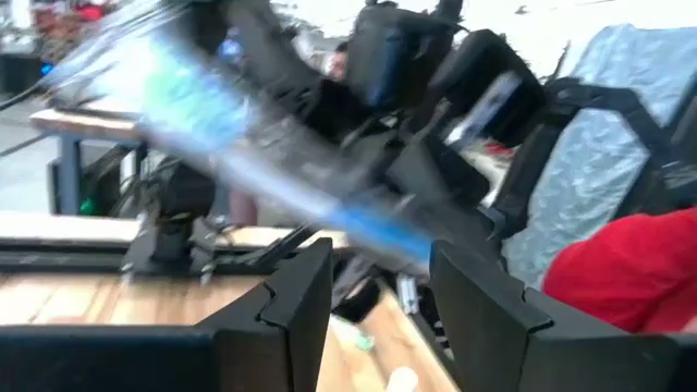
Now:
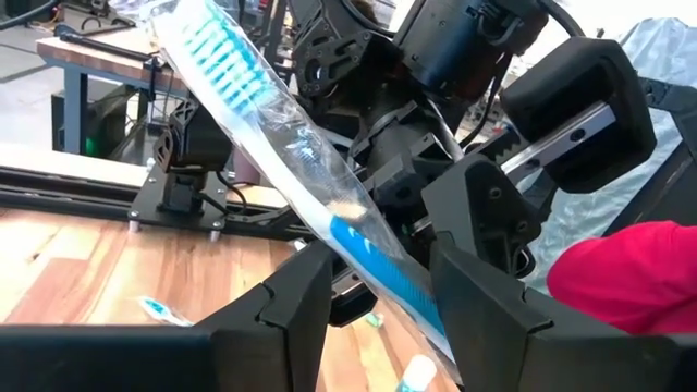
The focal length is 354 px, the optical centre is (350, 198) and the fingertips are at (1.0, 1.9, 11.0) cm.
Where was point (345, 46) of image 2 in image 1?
[301, 94]
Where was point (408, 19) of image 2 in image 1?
[347, 59]
